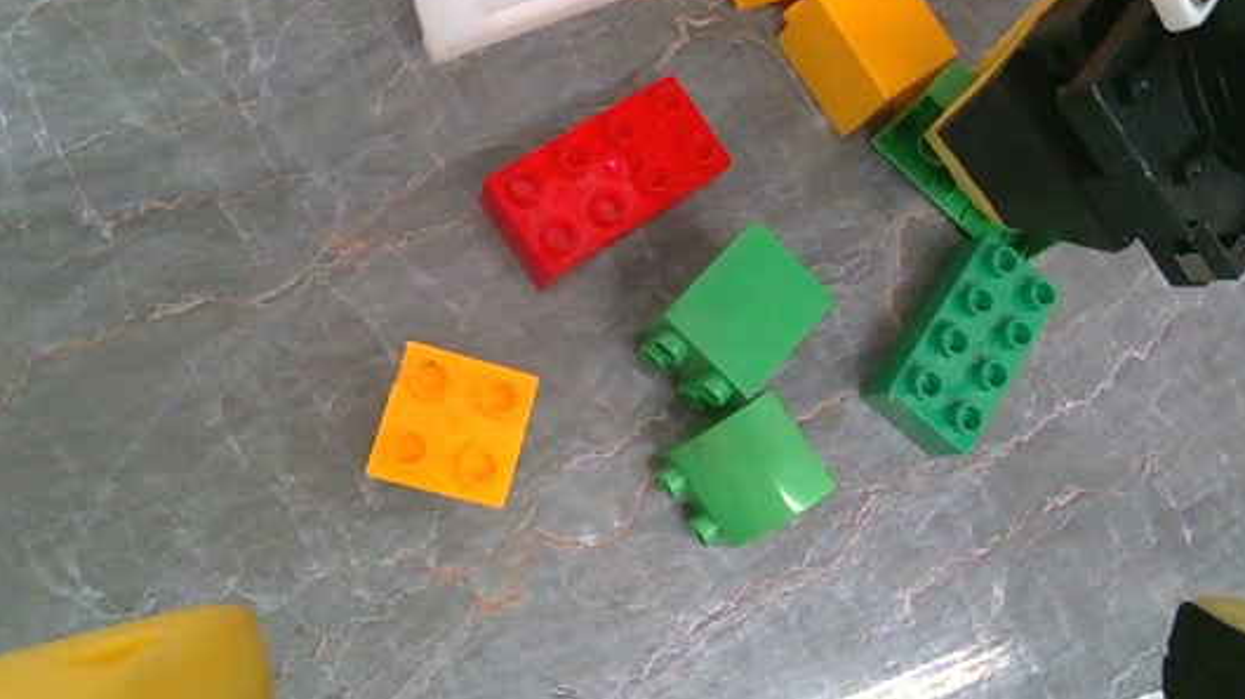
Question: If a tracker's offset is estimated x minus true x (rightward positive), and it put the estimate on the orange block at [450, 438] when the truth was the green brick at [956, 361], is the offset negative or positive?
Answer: negative

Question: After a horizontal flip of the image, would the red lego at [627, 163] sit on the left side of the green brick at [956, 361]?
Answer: no

